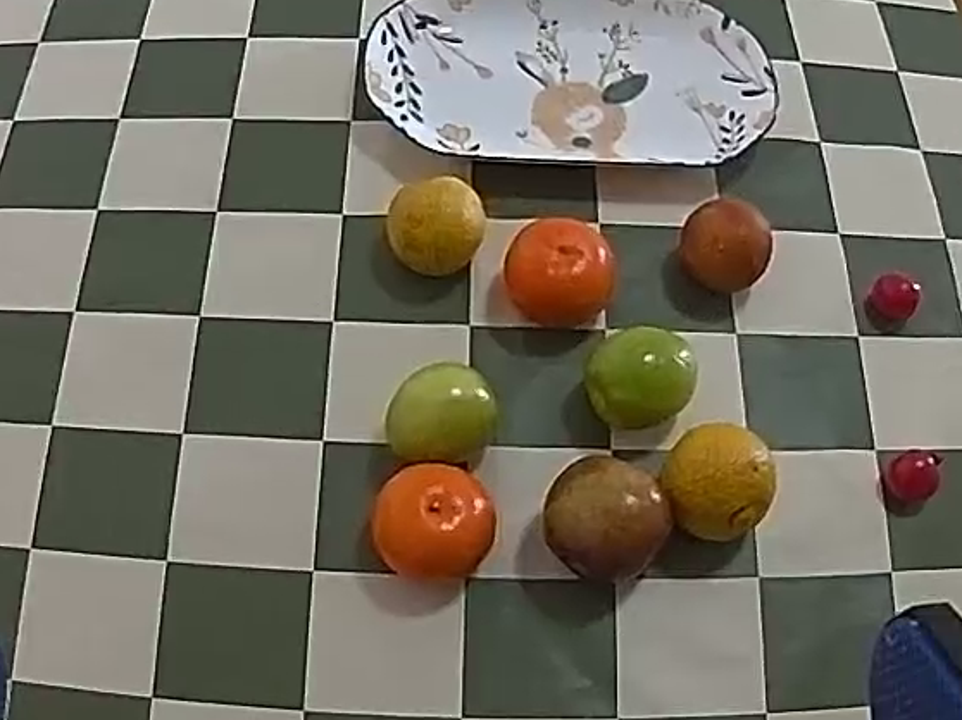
The reddish orange at (428, 521) is roughly 0.062 m across.
The distance between the camera and the reddish orange at (428, 521) comes out to 0.511 m.
